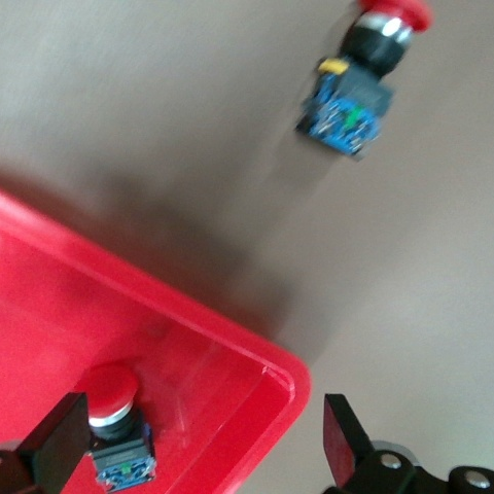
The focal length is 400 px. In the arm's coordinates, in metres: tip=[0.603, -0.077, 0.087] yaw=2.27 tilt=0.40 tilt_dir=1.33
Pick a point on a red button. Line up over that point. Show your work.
Red button: at (112, 416)
Going straight down, the gripper lands at: (186, 320)
Gap right in the picture ≈ -0.046 m
Gap up in the picture ≈ -0.055 m
Picture right, in the arm's axes = (cos(yaw), sin(yaw)) = (cos(2.27), sin(2.27)) = (-0.644, 0.765)
Picture up, in the arm's axes = (-sin(yaw), cos(yaw)) = (-0.765, -0.644)
Move = gap right · picture right + gap up · picture up = -0.046 · (-0.644, 0.765) + (-0.055) · (-0.765, -0.644) = (0.072, 0.000) m
New position = tip + move = (0.603, -0.077) + (0.072, 0.000) = (0.675, -0.077) m
Length of the move = √(0.072² + 0.000²) = 0.072 m
Lined up to begin with (within 0.02 m)? 0.072 ≥ 0.02, so no
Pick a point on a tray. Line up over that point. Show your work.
Tray: at (96, 298)
Going straight down, the gripper lands at: (186, 320)
Gap right in the picture ≈ -0.049 m
Gap up in the picture ≈ 0.004 m
Picture right, in the arm's axes = (cos(yaw), sin(yaw)) = (cos(2.27), sin(2.27)) = (-0.644, 0.765)
Picture up, in the arm's axes = (-sin(yaw), cos(yaw)) = (-0.765, -0.644)
Move = gap right · picture right + gap up · picture up = -0.049 · (-0.644, 0.765) + 0.004 · (-0.765, -0.644) = (0.028, -0.040) m
New position = tip + move = (0.603, -0.077) + (0.028, -0.040) = (0.631, -0.117) m
Length of the move = √(0.028² + (-0.040)²) = 0.049 m
Lined up to begin with (within 0.02 m)? 0.049 ≥ 0.02, so no
